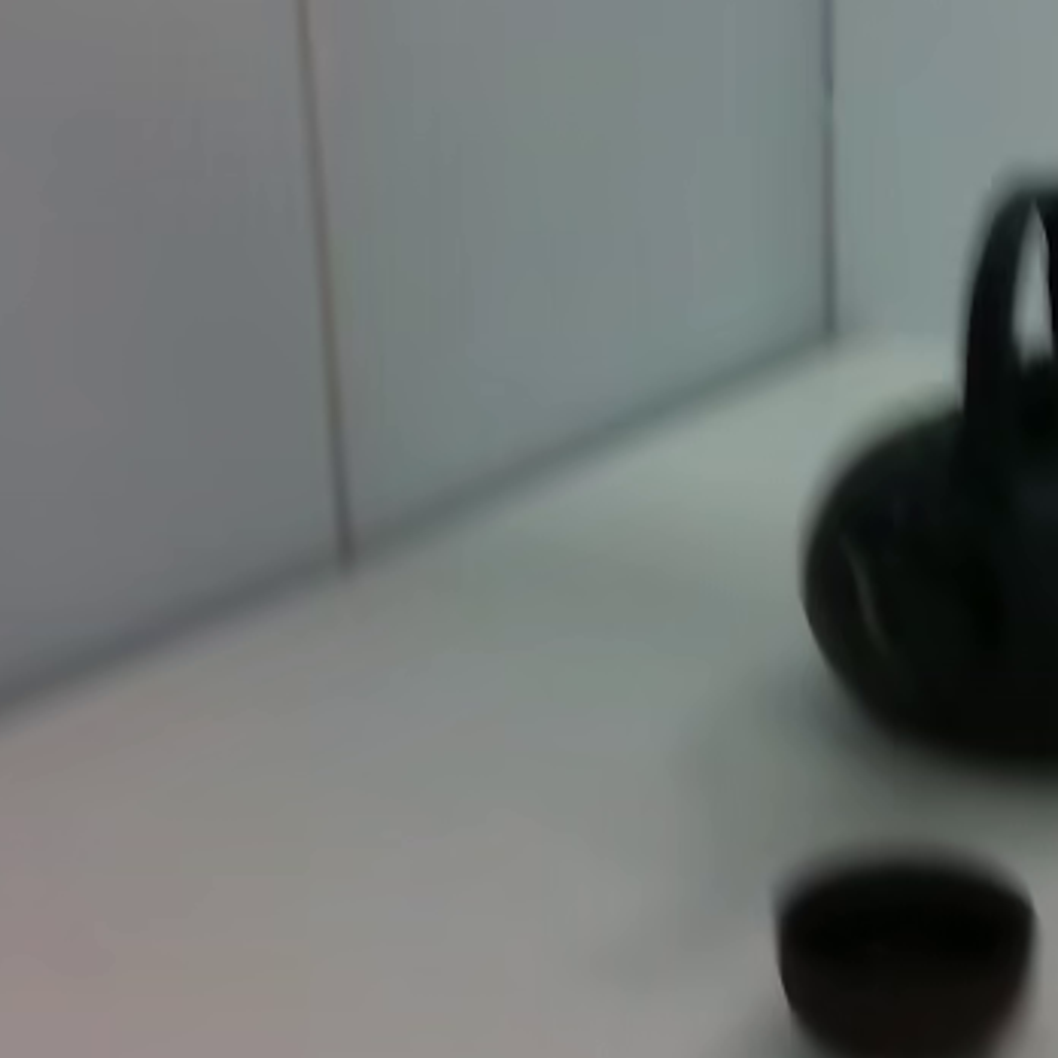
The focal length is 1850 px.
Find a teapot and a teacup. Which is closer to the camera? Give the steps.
Teapot: pixel (1056, 579), depth ≈ 45.9 cm
Teacup: pixel (910, 962), depth ≈ 38.5 cm
Compare the depths: 38.5 < 45.9
Closer: teacup
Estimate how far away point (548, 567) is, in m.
0.68
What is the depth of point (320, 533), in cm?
67.7
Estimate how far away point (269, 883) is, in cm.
45.4
